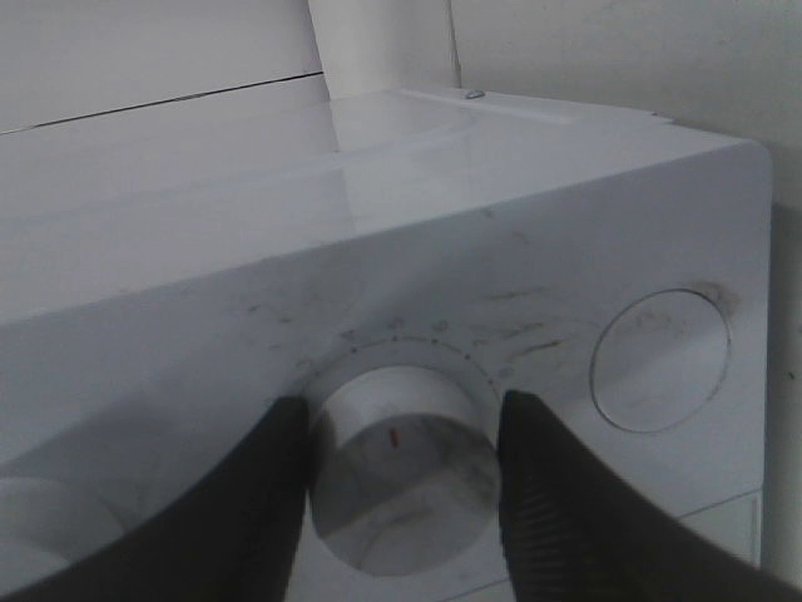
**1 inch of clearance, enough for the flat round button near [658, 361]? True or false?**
False.

